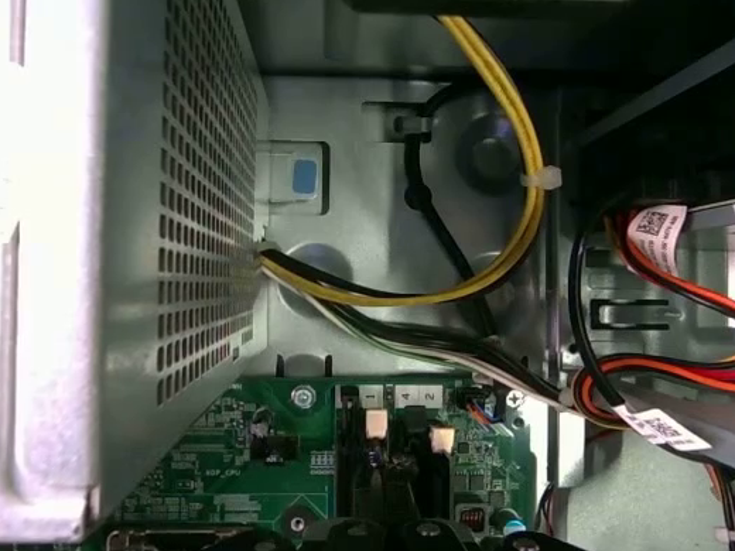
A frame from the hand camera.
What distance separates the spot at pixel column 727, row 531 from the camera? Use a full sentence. The z-distance from the camera to the spot at pixel column 727, row 531 is 16.3 centimeters.
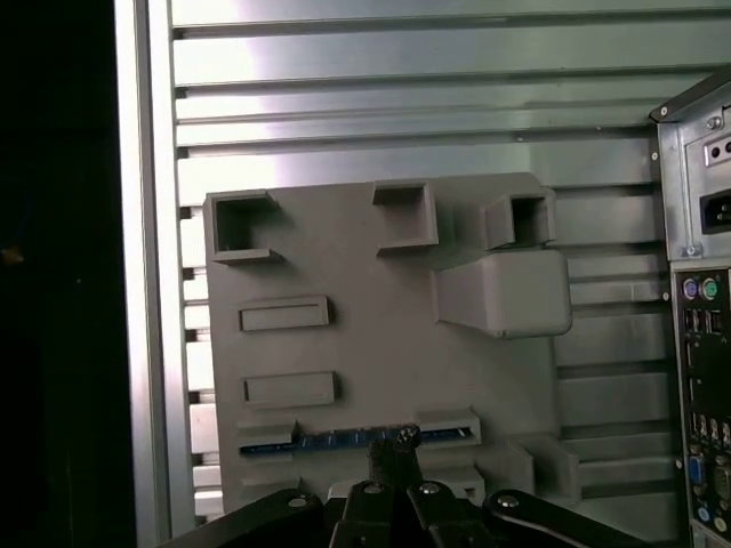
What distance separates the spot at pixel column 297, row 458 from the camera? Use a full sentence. The z-distance from the camera to the spot at pixel column 297, row 458 is 28.2 centimeters.
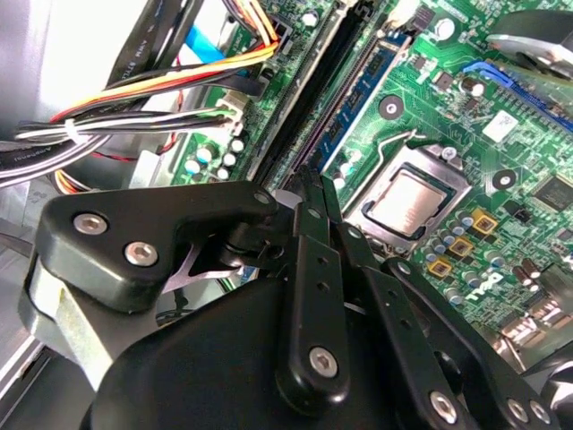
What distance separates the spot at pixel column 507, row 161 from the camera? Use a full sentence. The z-distance from the camera to the spot at pixel column 507, row 161 is 18.3 centimeters.
